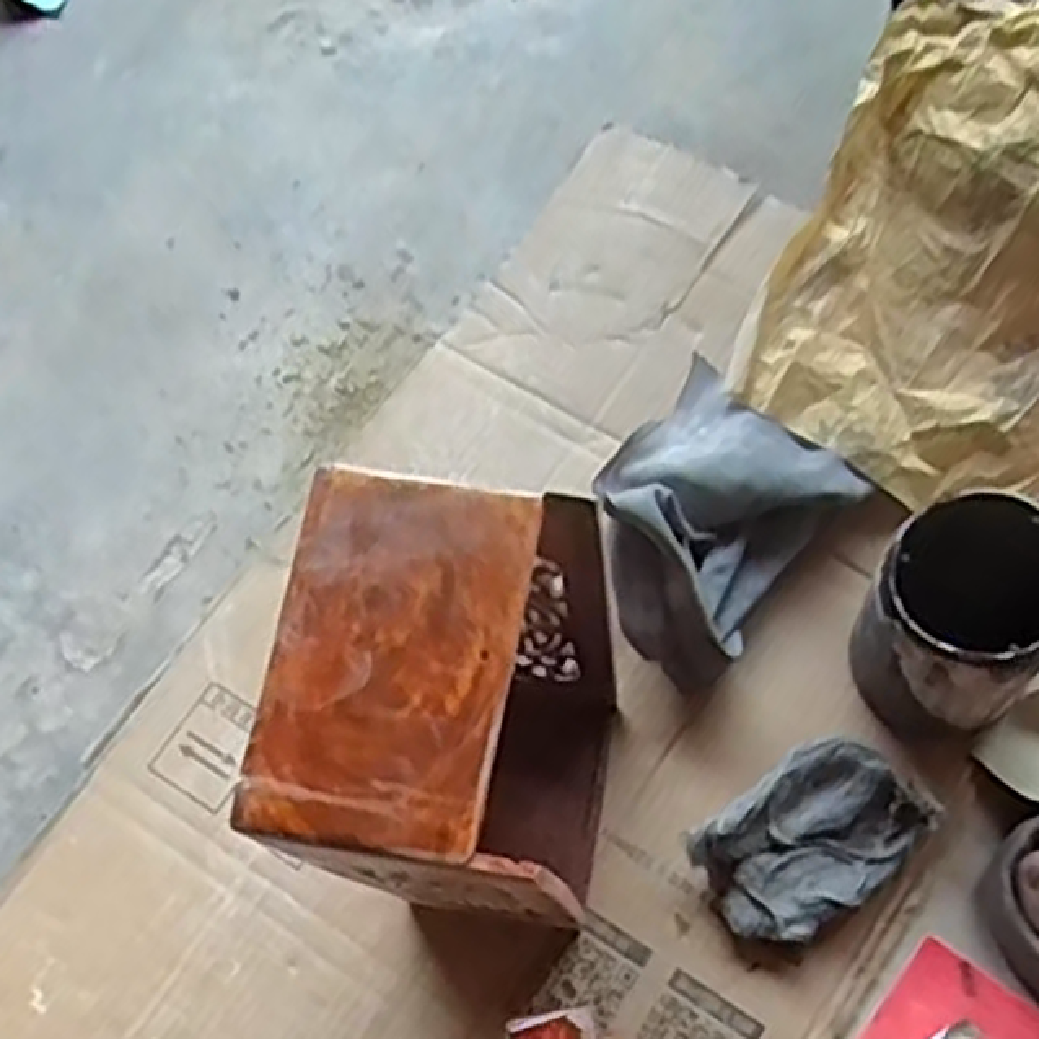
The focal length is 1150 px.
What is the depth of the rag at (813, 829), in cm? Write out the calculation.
Edges: (727, 928), (909, 782)
Physical size ≈ 11.7 cm
Size in the image = √((909 - 727)² + (928 - 782)²) = 233 px
Distance from the camera = focal length · physical size / size in the image = 1150 · 11.7 / 233 = 57.7 cm
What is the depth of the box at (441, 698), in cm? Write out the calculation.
Edges: (469, 486), (405, 899)
Physical size ≈ 17.4 cm
Size in the image = √((469 - 405)² + (899 - 486)²) = 418 px
Distance from the camera = focal length · physical size / size in the image = 1150 · 17.4 / 418 = 47.9 cm
